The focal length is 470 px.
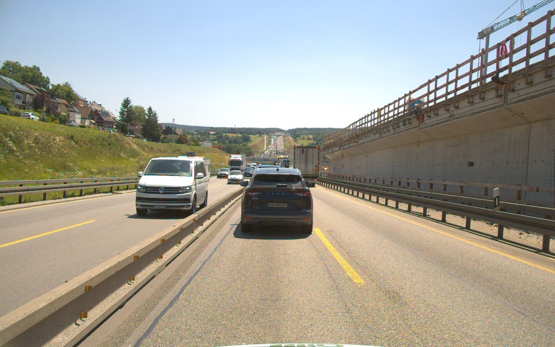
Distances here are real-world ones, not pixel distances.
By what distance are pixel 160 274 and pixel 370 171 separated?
4031 centimetres

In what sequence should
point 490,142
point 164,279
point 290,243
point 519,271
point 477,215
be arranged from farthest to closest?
point 490,142
point 477,215
point 290,243
point 519,271
point 164,279

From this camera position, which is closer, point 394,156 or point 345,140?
point 394,156

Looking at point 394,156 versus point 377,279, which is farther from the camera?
point 394,156

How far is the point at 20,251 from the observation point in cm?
848

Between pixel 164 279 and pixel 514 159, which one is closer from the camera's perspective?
pixel 164 279

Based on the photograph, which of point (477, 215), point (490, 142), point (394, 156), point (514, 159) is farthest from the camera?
point (394, 156)

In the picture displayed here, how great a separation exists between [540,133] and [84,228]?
15327mm

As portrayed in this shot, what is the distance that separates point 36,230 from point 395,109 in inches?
1025

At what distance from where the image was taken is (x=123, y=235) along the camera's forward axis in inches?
424

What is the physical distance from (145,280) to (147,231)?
5.65m

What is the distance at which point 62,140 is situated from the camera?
216 ft

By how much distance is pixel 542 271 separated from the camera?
25.3 ft

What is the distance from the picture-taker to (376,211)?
752 inches

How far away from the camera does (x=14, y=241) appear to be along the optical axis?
9.75 metres

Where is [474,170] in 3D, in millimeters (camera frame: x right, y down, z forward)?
(9088, -11, 22030)

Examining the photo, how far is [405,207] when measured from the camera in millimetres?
21753

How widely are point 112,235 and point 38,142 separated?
4929cm

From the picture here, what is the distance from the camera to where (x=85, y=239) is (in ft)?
33.1

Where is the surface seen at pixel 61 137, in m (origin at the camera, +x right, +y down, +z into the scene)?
(-33.33, -4.78, 70.59)

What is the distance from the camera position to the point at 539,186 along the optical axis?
46.6 feet

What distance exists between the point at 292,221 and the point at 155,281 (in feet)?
15.4

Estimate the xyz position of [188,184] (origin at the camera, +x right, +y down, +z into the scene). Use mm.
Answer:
(-3208, 435, 15918)
